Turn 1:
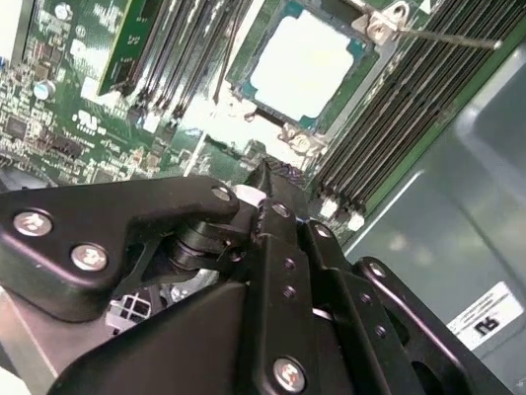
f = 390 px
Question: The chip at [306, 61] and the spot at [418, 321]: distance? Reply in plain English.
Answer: The distance of the chip at [306, 61] from the spot at [418, 321] is about 14.3 cm.

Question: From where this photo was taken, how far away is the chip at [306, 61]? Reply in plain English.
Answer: The distance between the lens and the chip at [306, 61] is 20.2 cm.

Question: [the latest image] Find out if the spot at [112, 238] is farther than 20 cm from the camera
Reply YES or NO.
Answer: NO.

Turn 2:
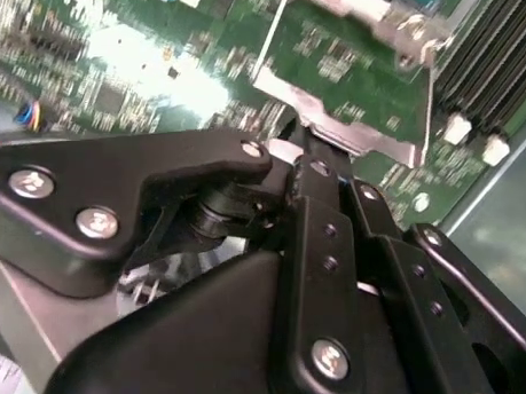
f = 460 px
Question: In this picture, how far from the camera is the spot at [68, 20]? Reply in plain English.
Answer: The distance from the camera to the spot at [68, 20] comes out to 17.6 cm.

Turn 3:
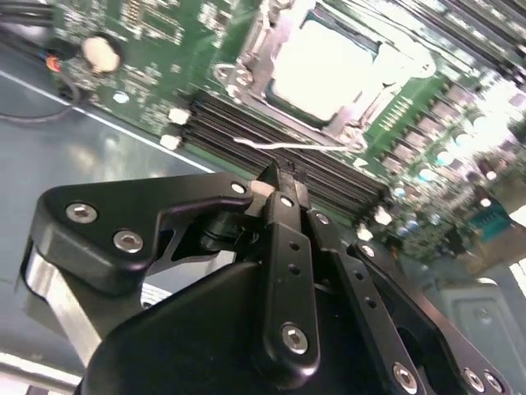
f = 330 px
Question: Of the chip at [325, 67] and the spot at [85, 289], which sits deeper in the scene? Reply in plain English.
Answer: Comparing how far the chip at [325, 67] and the spot at [85, 289] are from the camera, the farther is the chip at [325, 67].

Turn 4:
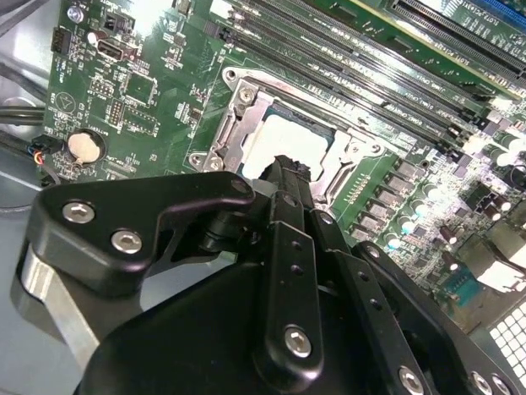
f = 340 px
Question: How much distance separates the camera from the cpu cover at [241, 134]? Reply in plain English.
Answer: The z-distance from the camera to the cpu cover at [241, 134] is 19.3 cm.

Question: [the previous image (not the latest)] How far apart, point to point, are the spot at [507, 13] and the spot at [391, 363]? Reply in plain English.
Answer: The estimated distance from the spot at [391, 363] to the spot at [507, 13] is 16.6 cm.

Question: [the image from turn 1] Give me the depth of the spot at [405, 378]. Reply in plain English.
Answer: The spot at [405, 378] lies at roughly 7.5 cm from the camera.

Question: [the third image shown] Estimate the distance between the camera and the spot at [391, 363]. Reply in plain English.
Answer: The spot at [391, 363] lies at roughly 6.6 cm from the camera.

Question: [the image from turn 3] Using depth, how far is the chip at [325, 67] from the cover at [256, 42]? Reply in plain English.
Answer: A straight line from the chip at [325, 67] to the cover at [256, 42] would be 3.8 cm long.

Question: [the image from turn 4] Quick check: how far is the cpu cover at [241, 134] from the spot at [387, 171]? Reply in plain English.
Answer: A straight line from the cpu cover at [241, 134] to the spot at [387, 171] would be 9.1 cm long.

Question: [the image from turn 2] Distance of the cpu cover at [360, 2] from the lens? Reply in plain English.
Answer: The cpu cover at [360, 2] lies at roughly 16.3 cm from the camera.

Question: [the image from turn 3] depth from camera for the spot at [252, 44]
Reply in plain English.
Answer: From the lens, the spot at [252, 44] is about 16.9 cm away.

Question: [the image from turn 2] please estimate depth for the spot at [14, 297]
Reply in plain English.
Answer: The spot at [14, 297] has a depth from the camera of 6.6 cm.

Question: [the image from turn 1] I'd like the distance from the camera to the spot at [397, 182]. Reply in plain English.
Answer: From the look of it, the spot at [397, 182] is 24.7 cm from the camera.

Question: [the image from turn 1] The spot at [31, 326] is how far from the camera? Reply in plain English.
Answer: The camera sees the spot at [31, 326] at a depth of 6.1 cm.

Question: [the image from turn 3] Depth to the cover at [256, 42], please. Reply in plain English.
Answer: The distance from the camera to the cover at [256, 42] comes out to 16.8 cm.

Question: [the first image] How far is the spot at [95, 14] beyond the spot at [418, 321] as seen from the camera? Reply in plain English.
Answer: The difference in camera distance, the spot at [95, 14] minus the spot at [418, 321], is 9.4 cm.

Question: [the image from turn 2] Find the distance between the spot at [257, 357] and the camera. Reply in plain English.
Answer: The picture puts the spot at [257, 357] at a depth of 6.7 cm.

